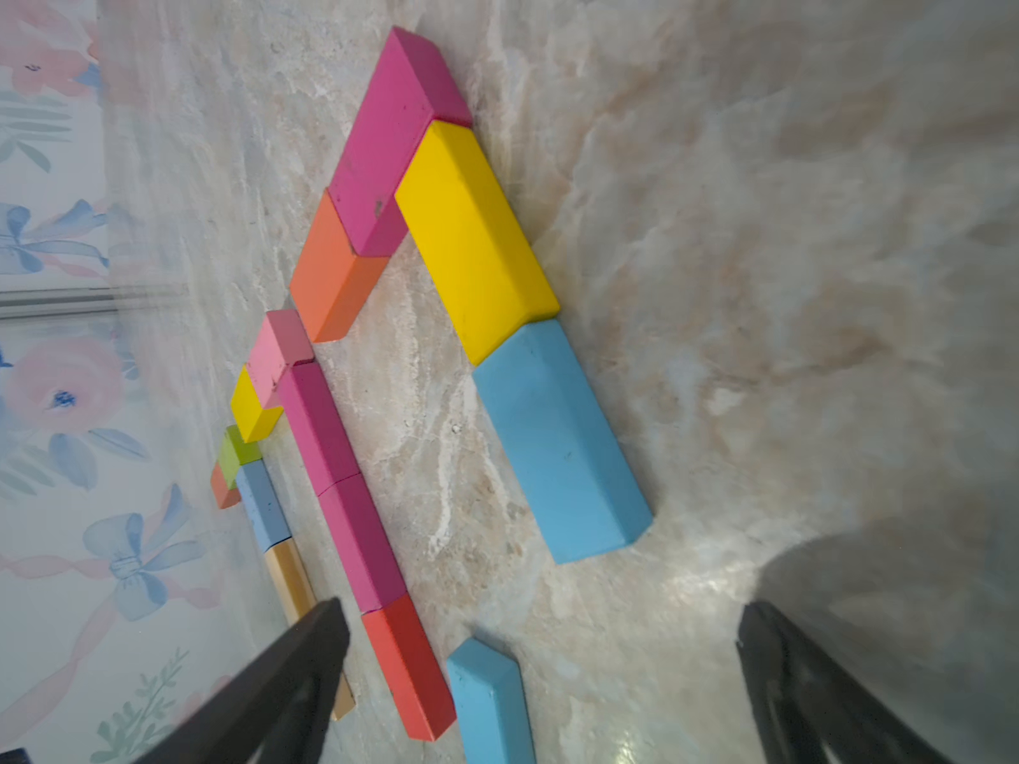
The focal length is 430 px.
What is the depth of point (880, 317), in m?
0.08
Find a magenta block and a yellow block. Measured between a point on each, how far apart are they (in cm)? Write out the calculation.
Magenta block: at (413, 93), depth: about 12.1 cm
Yellow block: at (490, 279), depth: about 11.7 cm
Offset in the image plane: about 5.4 cm
Depth offset = 12.1 - 11.7 = 0.4 cm
Total distance = sqrt(offset in the image plane^2 + depth offset^2) = sqrt(5.4^2 + 0.4^2) = 5.4 cm
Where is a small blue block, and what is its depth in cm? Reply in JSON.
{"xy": [485, 677], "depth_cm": 16.1}
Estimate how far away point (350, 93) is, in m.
0.17
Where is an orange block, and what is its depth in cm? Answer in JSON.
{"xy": [337, 277], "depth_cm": 16.9}
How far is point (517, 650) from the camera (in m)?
0.17
